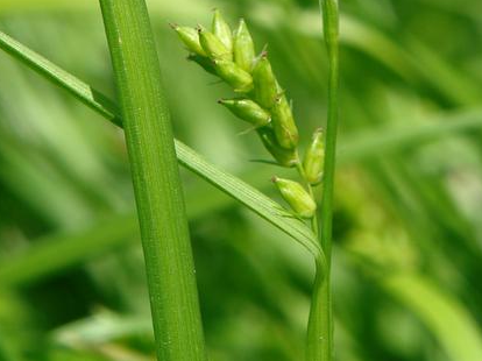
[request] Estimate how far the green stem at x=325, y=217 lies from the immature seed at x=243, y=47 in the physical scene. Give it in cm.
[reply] 1.5 centimetres
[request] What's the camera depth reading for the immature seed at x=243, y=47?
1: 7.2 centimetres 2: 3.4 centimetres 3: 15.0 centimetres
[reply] 3
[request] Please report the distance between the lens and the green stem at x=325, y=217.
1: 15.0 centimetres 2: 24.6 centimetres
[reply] 1
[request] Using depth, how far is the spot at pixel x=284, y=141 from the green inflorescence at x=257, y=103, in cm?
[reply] 0.4 centimetres
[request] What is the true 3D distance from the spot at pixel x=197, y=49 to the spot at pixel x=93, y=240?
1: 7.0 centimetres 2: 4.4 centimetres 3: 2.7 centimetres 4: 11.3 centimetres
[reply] 1
